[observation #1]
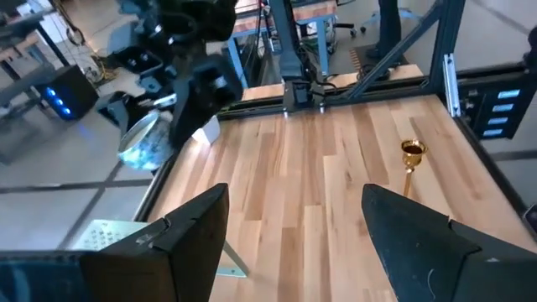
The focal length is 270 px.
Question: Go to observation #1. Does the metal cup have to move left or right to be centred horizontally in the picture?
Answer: right

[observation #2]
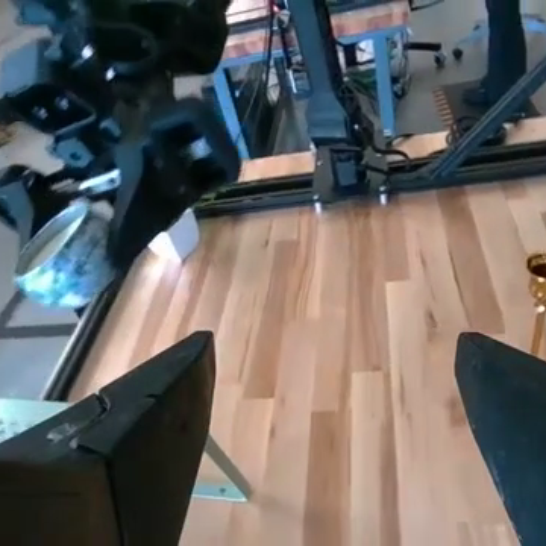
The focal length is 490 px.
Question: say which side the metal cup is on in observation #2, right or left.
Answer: left

